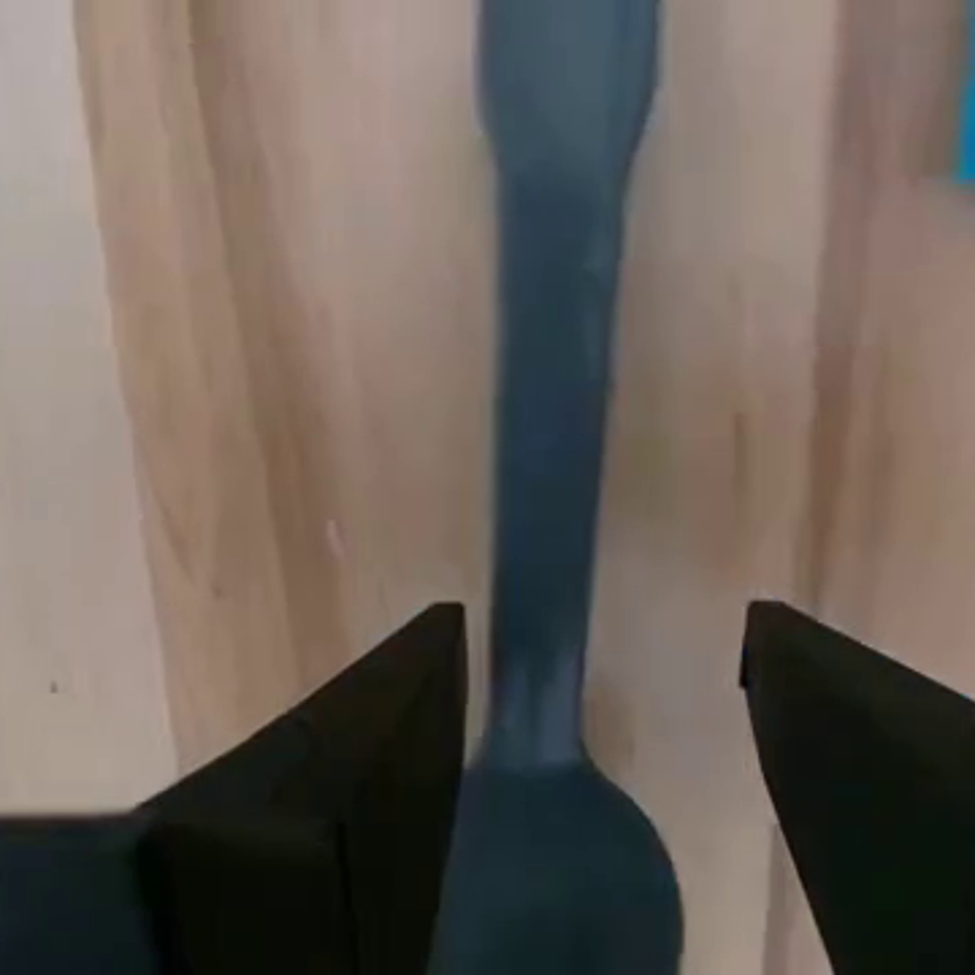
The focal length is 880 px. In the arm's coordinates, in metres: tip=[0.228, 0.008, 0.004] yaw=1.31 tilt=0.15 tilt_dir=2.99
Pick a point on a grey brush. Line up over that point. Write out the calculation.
Grey brush: pixel (561, 464)
Going straight down, the gripper lands at: (605, 604)
Gap right in the image ~ -0.006 m
Gap up in the image ~ 0.020 m
Image right, in the arm's axes = (cos(yaw), sin(yaw)) = (cos(1.31), sin(1.31)) = (0.258, 0.966)
Image up, in the arm's axes = (-sin(yaw), cos(yaw)) = (-0.966, 0.258)
Move = gap right * image right + gap up * image up = -0.006 * (0.258, 0.966) + 0.020 * (-0.966, 0.258) = (-0.021, -0.001) m
Target = tip + move = (0.228, 0.008) + (-0.021, -0.001) = (0.207, 0.007) m
Length of the move = sqrt((-0.021)**2 + (-0.001)**2) = 0.021 m
Lined up to begin with (within 0.02 m)? 0.021 >= 0.02, so no
